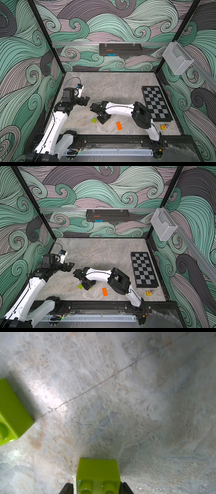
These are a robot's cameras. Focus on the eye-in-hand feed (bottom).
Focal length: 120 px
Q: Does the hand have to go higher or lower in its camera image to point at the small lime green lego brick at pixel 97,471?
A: Up.
